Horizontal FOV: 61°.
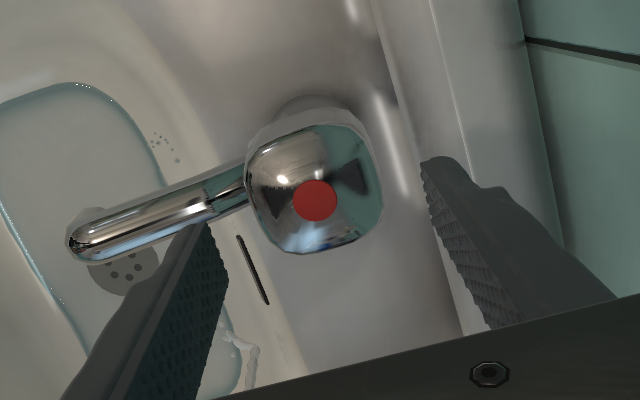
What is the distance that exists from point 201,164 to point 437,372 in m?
0.32

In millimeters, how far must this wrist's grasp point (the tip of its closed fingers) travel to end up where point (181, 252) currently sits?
48

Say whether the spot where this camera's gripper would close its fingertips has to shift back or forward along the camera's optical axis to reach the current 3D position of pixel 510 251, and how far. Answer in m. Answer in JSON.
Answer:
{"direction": "back", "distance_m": 0.075}

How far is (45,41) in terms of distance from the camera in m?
0.36

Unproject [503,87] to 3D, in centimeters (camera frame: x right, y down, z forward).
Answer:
(7.3, -4.5, 21.7)

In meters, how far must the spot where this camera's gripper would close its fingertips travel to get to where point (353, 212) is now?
0.02

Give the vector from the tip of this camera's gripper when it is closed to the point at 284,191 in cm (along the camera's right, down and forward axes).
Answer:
(-1.3, -1.1, 0.9)

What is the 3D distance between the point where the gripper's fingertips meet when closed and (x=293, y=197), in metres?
0.02

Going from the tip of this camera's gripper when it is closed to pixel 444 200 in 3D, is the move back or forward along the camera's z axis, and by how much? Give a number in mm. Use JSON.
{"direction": "back", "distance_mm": 40}

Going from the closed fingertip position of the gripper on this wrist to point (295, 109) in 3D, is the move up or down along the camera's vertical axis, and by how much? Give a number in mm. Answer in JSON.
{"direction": "up", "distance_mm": 50}

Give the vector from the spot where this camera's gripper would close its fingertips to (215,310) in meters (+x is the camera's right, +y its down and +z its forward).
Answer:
(-0.032, 0.026, -0.020)

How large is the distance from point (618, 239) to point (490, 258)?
0.11 metres

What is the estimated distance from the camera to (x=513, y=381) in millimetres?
63

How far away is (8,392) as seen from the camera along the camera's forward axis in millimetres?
428

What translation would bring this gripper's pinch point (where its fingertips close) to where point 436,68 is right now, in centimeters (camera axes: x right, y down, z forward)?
(4.6, -6.0, 3.0)

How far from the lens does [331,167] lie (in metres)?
0.19

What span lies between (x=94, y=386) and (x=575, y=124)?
0.18 meters

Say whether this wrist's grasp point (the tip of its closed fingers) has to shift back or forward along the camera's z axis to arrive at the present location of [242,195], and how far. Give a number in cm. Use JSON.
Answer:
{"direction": "forward", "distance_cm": 5.3}

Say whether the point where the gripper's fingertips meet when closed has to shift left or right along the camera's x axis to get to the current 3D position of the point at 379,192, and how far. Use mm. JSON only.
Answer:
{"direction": "right", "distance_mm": 22}

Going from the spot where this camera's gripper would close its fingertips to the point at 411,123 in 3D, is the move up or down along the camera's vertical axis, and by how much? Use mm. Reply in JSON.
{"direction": "up", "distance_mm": 41}
